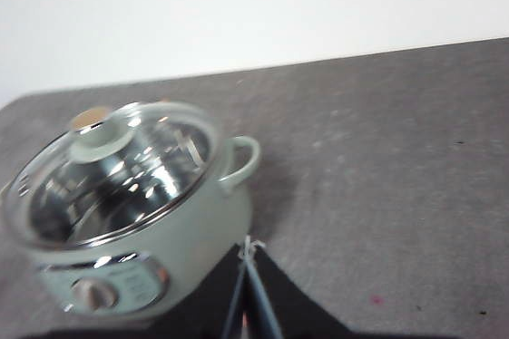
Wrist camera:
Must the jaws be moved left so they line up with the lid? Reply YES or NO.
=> YES
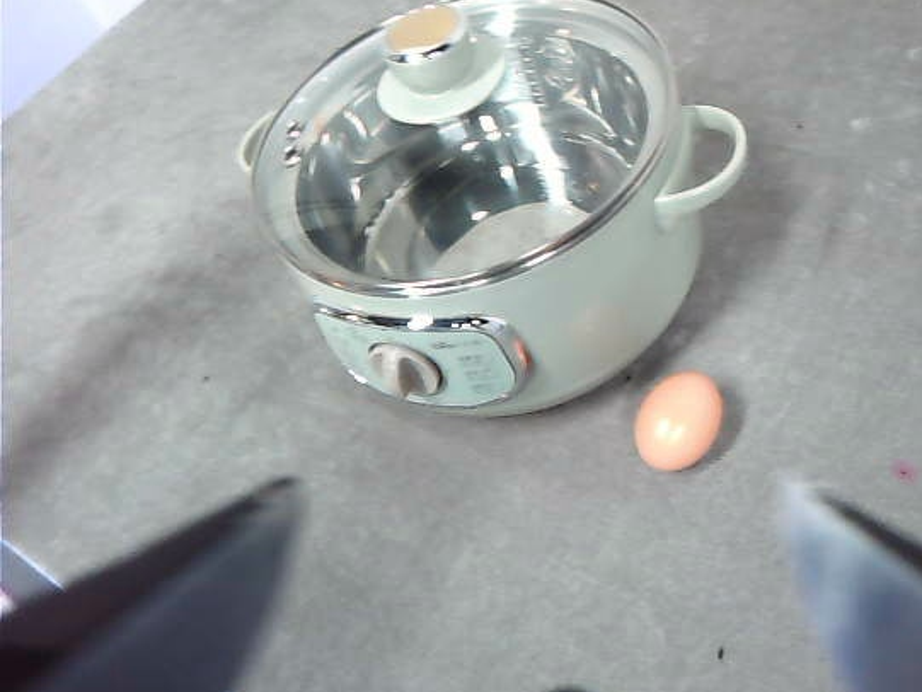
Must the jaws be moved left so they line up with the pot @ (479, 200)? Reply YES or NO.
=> YES
